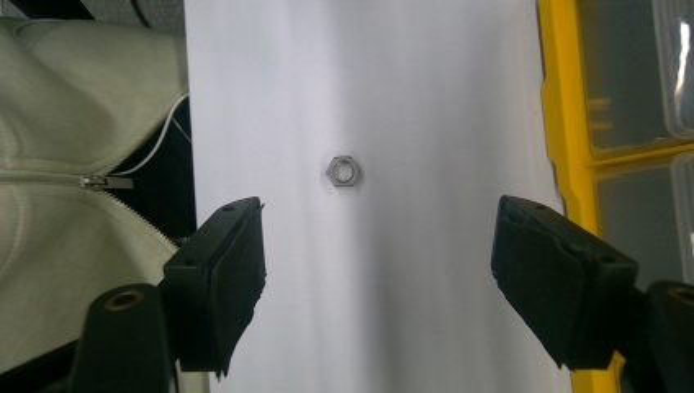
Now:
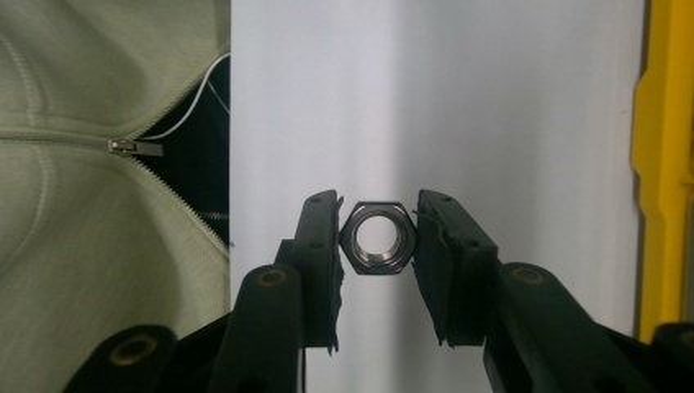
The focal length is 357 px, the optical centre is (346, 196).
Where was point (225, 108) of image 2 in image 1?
[188, 140]
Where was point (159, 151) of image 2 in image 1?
[129, 184]
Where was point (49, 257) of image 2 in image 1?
[27, 286]
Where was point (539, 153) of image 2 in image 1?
[468, 153]
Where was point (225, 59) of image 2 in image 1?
[186, 98]
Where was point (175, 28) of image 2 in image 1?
[141, 75]
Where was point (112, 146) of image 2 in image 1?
[84, 182]
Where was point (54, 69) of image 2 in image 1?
[28, 118]
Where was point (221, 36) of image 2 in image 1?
[183, 79]
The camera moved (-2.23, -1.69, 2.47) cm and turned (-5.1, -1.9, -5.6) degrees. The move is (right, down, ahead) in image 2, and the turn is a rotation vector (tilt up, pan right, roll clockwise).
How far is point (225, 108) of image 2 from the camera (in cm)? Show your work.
In image 1: (188, 140)
Lens distortion: small
Corrected for the turn = (188, 140) rotated by (5.1, 1.9, 5.6) degrees = (207, 93)
Shift in x = 207 - 225 = -18 px
Pixels from centre = 207 - 346 = -139 px
Depth = (focal length * move right - pixels from centre * move ahead) / shift = (357 * (-2.23) - (-139) * 2.47) / (-18) = (-796.11 - (-343.33)) / (-18) = -452.78 / (-18) = 25.2 cm
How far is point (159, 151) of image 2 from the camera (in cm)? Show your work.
In image 1: (129, 184)
Lens distortion: small
Corrected for the turn = (129, 184) rotated by (5.1, 1.9, 5.6) degrees = (147, 132)
Shift in y = 132 - 151 = -19 px
Pixels from centre = 132 - 196 = -64 px
Depth = (focal length * move down - pixels from centre * move ahead) / shift = (357 * (-1.69) - (-64) * 2.47) / (-19) = (-603.33 - (-158.08)) / (-19) = -445.25 / (-19) = 23.4 cm
